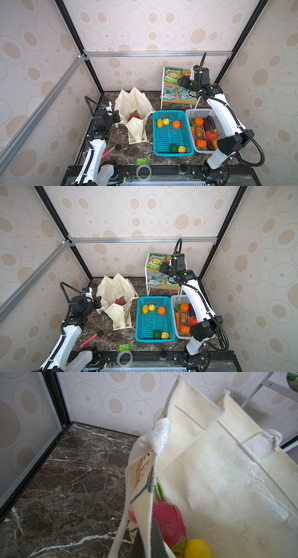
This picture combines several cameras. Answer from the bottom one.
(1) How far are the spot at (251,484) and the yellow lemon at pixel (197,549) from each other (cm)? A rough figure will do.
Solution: 16 cm.
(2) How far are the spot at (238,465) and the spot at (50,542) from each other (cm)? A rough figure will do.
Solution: 41 cm.
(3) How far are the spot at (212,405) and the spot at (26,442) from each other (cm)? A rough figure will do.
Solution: 50 cm.
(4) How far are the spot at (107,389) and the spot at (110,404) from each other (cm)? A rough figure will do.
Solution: 5 cm.
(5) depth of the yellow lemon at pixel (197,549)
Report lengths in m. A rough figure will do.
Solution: 0.22 m.
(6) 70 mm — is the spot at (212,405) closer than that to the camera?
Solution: No.
